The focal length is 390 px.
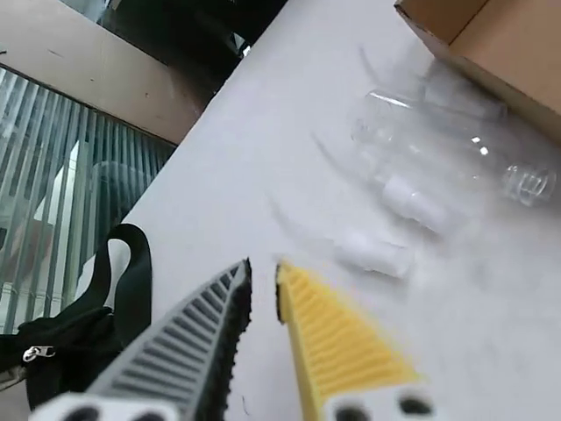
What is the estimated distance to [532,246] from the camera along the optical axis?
0.19 metres

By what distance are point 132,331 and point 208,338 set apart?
0.36 meters

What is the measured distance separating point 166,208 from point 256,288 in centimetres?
21.5

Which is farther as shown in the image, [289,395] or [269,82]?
[269,82]

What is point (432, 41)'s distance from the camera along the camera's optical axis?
0.739 feet

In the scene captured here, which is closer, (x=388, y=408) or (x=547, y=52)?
(x=388, y=408)

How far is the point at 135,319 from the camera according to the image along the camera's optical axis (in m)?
0.42

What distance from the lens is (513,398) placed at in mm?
175

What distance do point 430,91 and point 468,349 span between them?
0.494ft

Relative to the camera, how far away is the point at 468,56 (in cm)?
23.9

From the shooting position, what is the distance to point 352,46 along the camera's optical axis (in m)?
0.32

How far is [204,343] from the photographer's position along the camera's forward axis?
94 mm

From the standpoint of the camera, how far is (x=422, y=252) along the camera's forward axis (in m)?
0.23

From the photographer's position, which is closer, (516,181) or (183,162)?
(516,181)

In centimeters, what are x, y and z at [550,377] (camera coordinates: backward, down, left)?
(-16.8, 7.1, -11.4)

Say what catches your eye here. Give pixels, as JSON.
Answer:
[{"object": "black bag", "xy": [79, 324]}]

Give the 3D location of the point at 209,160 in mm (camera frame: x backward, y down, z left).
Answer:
(-439, -57, 80)

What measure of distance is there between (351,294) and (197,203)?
231mm
